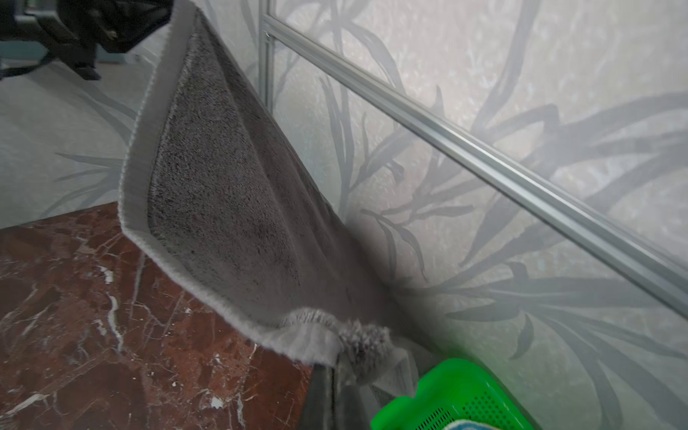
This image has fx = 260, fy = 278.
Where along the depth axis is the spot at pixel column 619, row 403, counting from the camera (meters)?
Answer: The camera is 0.361 m from the spot at pixel column 619, row 403.
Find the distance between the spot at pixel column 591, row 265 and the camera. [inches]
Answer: 13.4 in from the camera.
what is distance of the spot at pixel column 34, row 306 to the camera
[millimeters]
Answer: It's roughly 436 mm from the lens.
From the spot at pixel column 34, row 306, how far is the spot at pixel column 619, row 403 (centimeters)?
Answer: It comes to 94.0 cm.
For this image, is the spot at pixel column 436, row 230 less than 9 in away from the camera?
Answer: No
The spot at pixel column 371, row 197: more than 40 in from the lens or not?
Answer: No
